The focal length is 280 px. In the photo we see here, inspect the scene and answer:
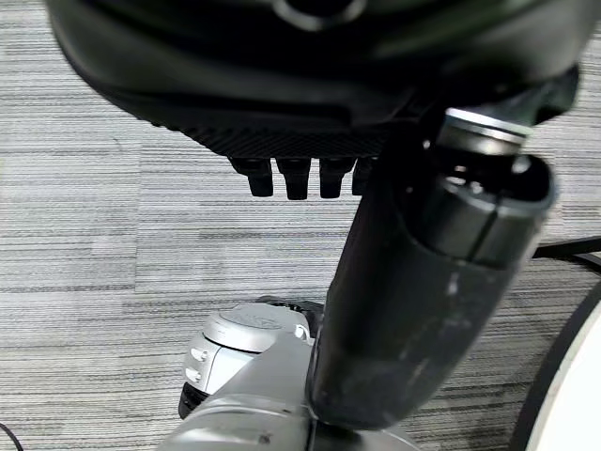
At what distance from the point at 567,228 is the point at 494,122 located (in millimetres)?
885

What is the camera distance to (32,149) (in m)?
0.602

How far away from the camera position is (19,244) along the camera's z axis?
1.900 ft

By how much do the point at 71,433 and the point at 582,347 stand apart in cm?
83.1

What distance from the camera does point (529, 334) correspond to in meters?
0.660

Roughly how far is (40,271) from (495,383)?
3.275ft

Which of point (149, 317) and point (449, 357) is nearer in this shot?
point (449, 357)

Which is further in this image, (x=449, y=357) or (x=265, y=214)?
(x=265, y=214)

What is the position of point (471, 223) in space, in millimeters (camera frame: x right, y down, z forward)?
(25, -2, 46)

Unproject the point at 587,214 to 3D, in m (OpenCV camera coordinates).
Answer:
(0.682, -0.059, 0.715)

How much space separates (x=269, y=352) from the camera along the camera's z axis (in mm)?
190

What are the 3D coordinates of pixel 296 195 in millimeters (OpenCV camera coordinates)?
(-12, -27, 181)

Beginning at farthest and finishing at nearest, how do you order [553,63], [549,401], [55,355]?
1. [55,355]
2. [549,401]
3. [553,63]

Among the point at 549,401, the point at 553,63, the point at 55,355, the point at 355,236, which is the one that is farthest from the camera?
the point at 55,355

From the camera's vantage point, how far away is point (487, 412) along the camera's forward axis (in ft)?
2.059

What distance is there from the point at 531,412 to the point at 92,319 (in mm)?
722

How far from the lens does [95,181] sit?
1.992 feet

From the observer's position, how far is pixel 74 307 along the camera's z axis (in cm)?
57.6

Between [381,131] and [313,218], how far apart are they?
57.8cm

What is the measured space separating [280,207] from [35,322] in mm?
546

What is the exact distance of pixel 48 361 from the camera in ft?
1.845

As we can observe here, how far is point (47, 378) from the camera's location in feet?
1.833

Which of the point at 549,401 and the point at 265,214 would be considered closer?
the point at 549,401
